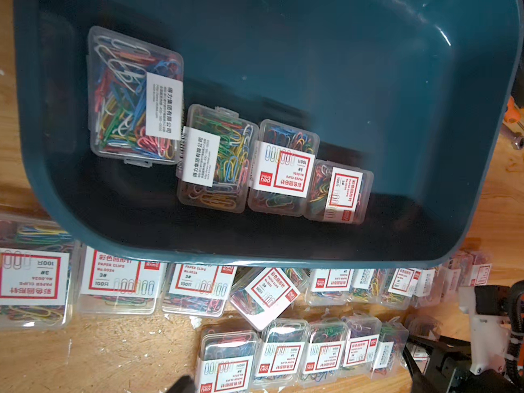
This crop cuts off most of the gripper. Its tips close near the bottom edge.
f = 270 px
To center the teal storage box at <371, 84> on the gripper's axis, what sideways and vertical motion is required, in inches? right: 2.7 inches, up: 3.6 inches
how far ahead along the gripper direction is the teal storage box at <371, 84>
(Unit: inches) roughly 9.6 inches
